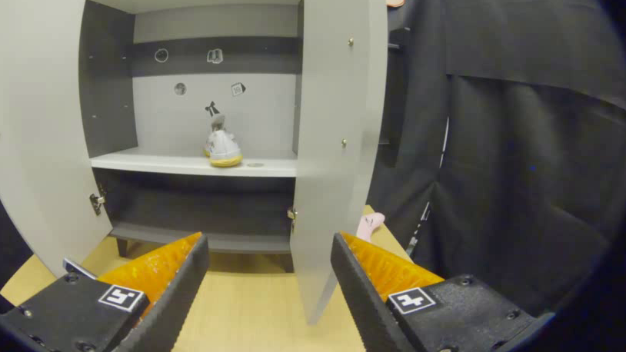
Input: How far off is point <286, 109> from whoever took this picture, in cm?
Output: Looking through the camera, point <286, 109> is about 68.8 centimeters away.
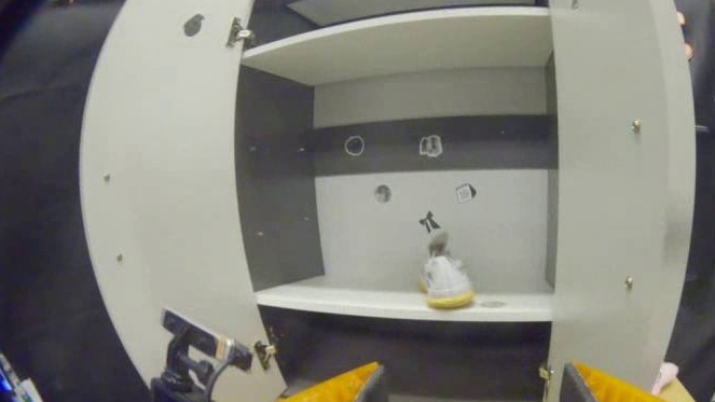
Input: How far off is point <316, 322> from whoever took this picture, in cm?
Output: Looking through the camera, point <316, 322> is about 69.9 centimeters away.
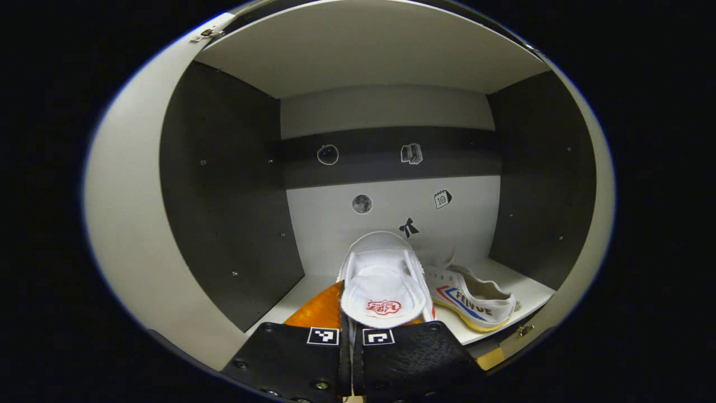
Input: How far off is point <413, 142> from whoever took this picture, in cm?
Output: Looking through the camera, point <413, 142> is about 26.8 centimeters away.
